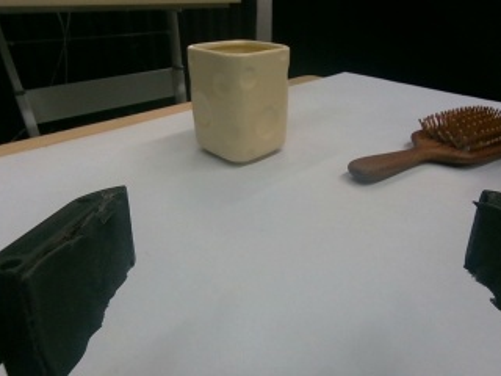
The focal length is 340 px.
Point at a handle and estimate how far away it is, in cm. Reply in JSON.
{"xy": [371, 168], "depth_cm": 32.1}
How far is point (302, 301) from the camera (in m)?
0.202
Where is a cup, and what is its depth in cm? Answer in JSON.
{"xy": [238, 68], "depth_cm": 29.9}
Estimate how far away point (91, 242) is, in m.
0.071
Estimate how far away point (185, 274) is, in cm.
22.0
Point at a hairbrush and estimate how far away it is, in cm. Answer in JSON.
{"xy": [472, 135], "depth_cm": 36.3}
